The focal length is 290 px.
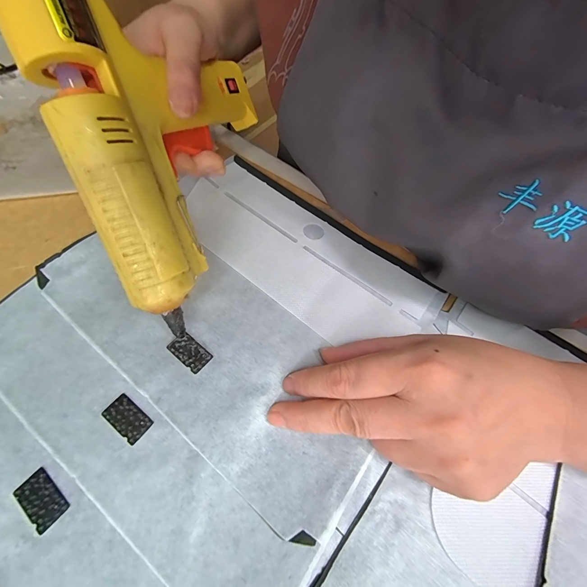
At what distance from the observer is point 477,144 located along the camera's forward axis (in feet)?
0.521

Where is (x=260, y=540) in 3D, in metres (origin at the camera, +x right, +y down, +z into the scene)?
(-0.017, 0.128, 0.152)

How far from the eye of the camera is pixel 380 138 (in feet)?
0.612

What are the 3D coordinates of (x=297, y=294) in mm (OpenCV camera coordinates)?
(3, 1, 221)

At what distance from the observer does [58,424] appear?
17.3 centimetres

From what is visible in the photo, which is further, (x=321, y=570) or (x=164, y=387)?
(x=164, y=387)

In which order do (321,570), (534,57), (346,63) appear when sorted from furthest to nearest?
(346,63), (321,570), (534,57)

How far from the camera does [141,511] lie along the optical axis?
6.13 inches

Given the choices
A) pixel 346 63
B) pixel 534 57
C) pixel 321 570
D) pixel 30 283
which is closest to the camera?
pixel 534 57

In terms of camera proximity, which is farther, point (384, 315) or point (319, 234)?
point (319, 234)

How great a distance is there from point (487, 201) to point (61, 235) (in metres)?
0.303

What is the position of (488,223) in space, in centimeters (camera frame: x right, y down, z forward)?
(10.3, -3.7, 15.4)

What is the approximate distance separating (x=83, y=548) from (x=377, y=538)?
0.150 m

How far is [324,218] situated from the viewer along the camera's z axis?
264mm

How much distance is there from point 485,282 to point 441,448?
10.2 centimetres

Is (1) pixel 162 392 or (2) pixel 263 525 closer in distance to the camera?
(2) pixel 263 525

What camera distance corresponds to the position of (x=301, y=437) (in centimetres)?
17.7

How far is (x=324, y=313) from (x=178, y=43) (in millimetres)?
191

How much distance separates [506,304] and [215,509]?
212 millimetres

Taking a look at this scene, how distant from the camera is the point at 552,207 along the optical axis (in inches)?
5.42

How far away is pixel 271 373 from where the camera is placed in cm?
19.4

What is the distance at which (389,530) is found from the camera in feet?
0.511

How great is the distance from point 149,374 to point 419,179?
0.210 metres
